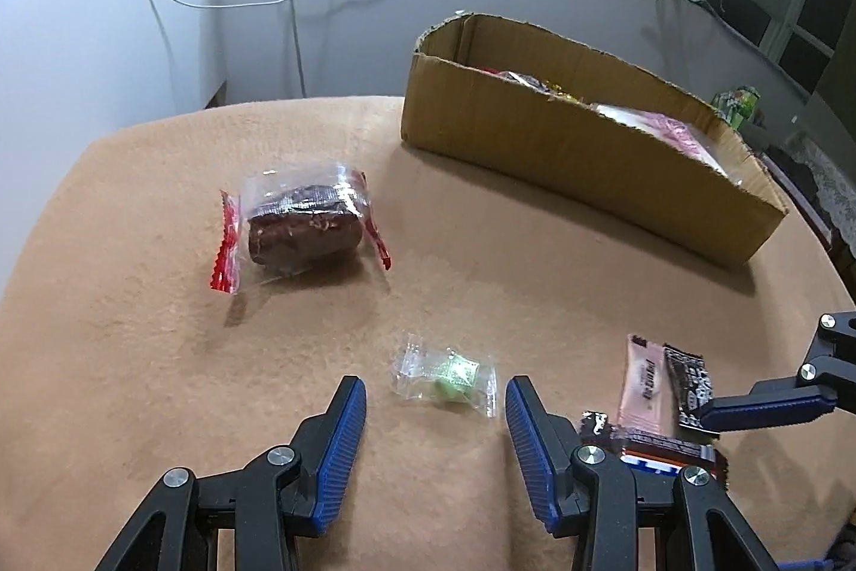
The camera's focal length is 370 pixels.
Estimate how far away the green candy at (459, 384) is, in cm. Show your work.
Physical span ≈ 4.2 cm
Edge pixels: (392, 361), (497, 398)
Span in pixels = √((497 - 392)² + (398 - 361)²) = 111 px
Depth = focal length · physical span / span in pixels = 370 · 4.2 / 111 = 14.0 cm
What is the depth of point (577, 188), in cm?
19.9
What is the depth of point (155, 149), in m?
0.190
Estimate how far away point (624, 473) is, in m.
0.068
